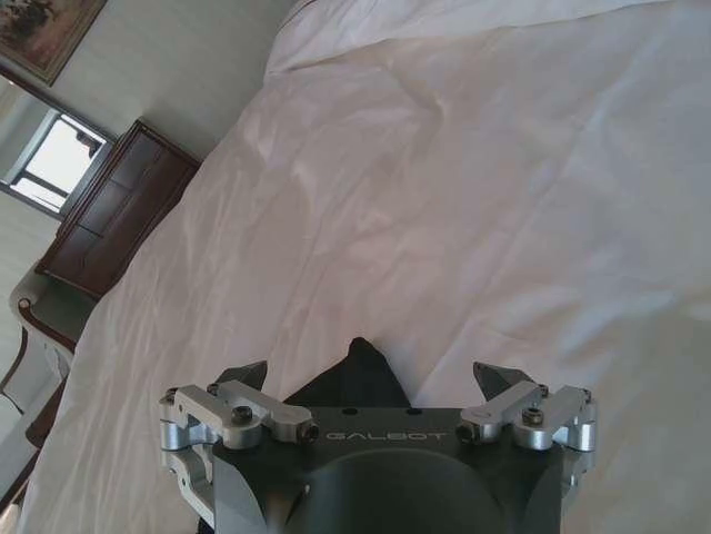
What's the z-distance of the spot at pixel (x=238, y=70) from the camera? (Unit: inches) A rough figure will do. The camera is 121 inches from the spot at pixel (x=238, y=70).
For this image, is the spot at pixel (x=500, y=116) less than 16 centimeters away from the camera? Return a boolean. False
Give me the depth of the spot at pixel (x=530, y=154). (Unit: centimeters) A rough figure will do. Estimated at 32 centimeters.
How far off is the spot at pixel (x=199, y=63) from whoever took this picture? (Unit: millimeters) Roughly 2968 millimeters from the viewpoint.
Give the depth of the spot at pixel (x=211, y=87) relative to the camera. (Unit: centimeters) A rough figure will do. It's 304 centimeters away.
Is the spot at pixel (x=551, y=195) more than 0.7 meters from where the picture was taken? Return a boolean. False
